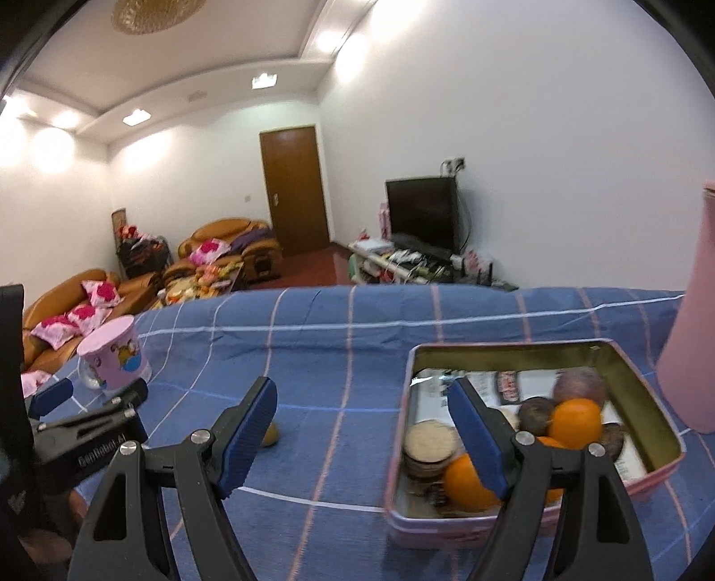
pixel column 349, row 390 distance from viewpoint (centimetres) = 24.2
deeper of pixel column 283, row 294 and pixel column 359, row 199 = pixel column 359, row 199
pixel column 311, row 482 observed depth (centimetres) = 15.4
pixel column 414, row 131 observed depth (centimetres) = 173.9
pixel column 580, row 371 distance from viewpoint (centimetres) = 15.0
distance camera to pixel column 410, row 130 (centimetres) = 178.9
